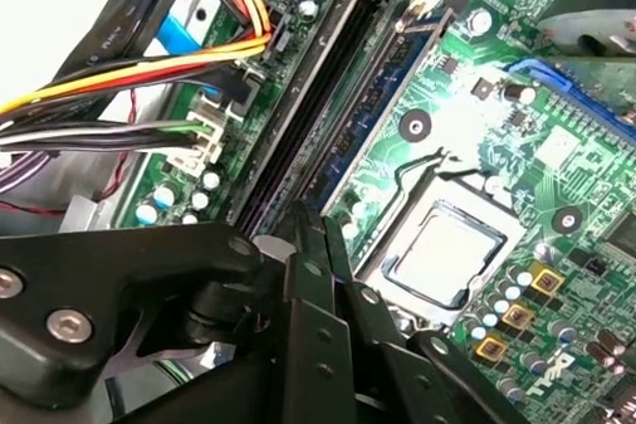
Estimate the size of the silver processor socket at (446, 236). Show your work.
True size ≈ 5.5 cm
Edges: (394, 304), (480, 193)
Size in pixels = √((480 − 394)² + (304 − 193)²) = 140 px
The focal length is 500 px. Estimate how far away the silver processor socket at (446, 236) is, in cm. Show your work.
Depth = focal length × true size / size in pixels = 500 × 5.5 / 140 = 19.6 cm
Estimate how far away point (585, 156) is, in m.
0.188
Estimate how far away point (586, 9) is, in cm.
12.4
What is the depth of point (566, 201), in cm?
19.5
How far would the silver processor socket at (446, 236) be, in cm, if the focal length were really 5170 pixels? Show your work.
Depth = focal length × true size / size in pixels = 5170 × 5.5 / 140 = 203.1 cm
